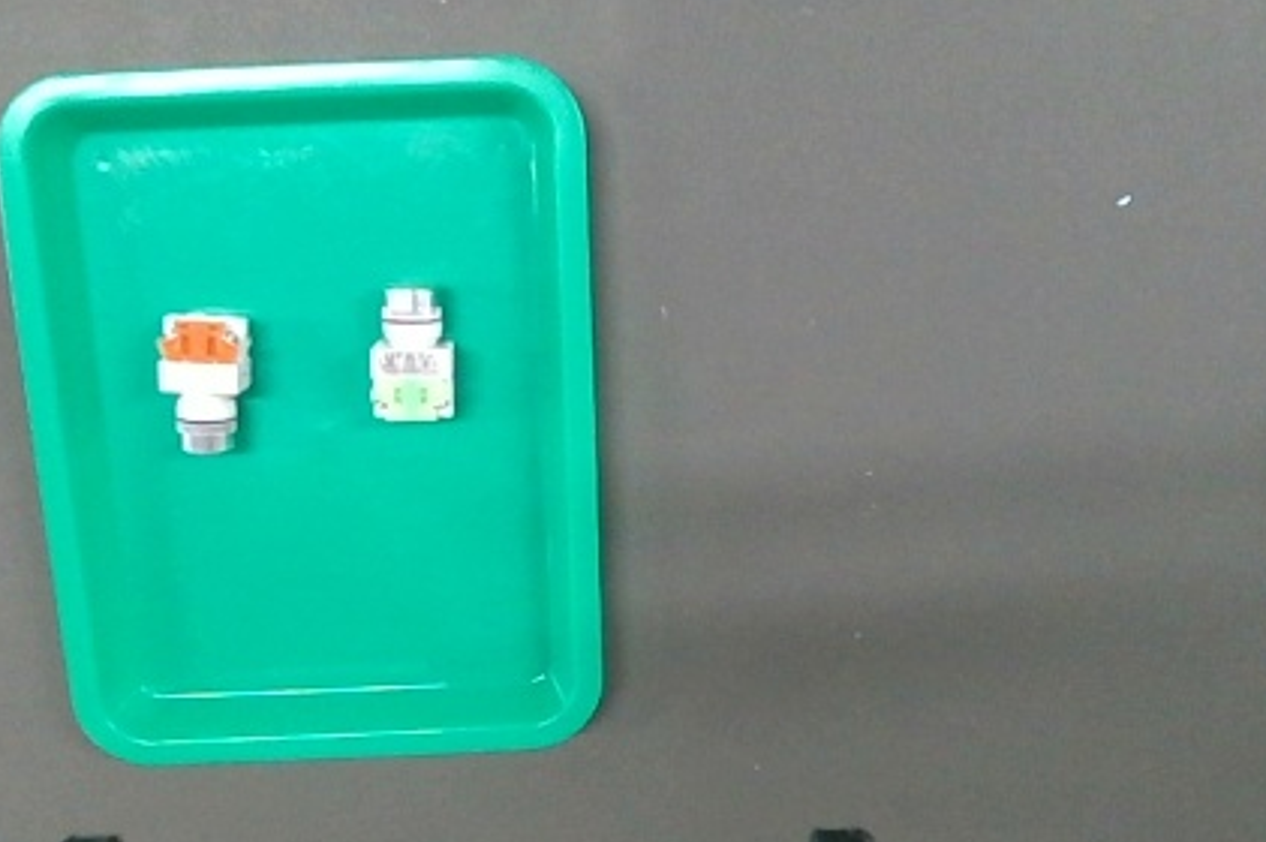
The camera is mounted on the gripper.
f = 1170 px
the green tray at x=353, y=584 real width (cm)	26.5
